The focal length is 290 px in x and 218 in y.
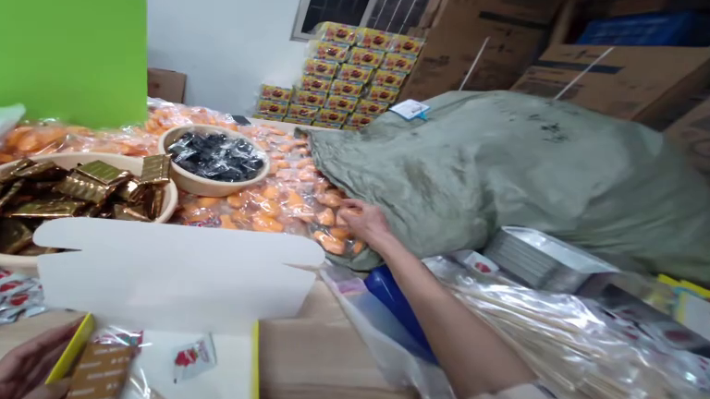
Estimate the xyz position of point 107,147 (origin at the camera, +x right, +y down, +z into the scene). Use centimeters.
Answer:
(-51.4, -13.4, 47.8)

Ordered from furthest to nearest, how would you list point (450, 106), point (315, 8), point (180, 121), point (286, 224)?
point (315, 8)
point (450, 106)
point (180, 121)
point (286, 224)

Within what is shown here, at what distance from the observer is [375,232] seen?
0.48 meters

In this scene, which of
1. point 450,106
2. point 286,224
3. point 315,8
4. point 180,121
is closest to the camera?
point 286,224

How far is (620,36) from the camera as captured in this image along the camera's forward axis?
1984 millimetres

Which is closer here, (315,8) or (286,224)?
(286,224)

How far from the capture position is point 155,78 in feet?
5.00

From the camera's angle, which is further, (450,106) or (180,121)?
(450,106)

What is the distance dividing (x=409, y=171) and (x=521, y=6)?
2.00 m

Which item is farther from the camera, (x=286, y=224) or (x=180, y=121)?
(x=180, y=121)

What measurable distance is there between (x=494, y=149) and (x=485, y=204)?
5.97 inches

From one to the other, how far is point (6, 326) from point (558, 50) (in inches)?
107.89

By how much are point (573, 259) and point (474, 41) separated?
1876mm

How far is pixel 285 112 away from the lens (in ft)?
5.88

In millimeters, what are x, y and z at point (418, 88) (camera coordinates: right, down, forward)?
(420, -986, 2002)

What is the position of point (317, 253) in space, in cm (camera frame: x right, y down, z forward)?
(-4.1, 7.0, 31.1)

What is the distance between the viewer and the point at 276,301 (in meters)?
0.36

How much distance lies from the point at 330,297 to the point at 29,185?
21.09 inches

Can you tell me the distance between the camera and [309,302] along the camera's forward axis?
1.567ft

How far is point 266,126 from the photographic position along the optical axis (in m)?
1.05

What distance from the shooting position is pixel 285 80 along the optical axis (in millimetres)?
1640

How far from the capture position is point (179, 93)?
5.350 ft

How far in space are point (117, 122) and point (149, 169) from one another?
1.258 feet
